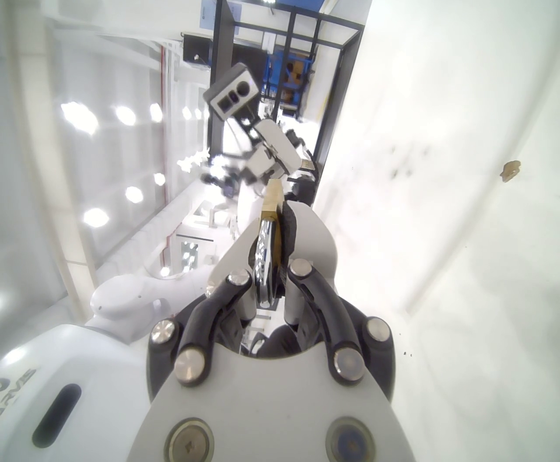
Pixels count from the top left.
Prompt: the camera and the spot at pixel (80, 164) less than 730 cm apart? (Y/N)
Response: Y.

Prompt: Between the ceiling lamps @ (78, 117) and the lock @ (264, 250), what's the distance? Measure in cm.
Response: Roughly 429.6 cm.

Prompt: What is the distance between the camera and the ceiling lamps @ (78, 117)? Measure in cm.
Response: Roughly 286.4 cm.

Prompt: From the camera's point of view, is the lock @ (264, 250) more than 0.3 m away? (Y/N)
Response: N.

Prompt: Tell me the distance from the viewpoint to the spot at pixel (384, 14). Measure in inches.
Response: Roughly 12.8 in.

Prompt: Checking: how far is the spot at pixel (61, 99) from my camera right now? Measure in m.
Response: Roughly 2.568 m.

